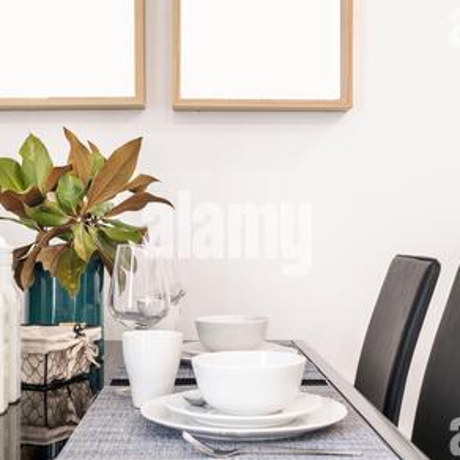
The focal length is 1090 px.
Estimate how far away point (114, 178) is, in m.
2.03
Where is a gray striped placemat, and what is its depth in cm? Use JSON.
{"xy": [169, 449], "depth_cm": 136.5}
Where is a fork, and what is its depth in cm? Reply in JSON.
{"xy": [262, 451], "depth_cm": 134.9}
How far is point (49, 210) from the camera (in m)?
1.99
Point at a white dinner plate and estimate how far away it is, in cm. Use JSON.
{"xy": [246, 434], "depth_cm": 136.7}
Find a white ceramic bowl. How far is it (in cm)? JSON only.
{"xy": [249, 380], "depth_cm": 138.9}
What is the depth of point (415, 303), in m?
2.05
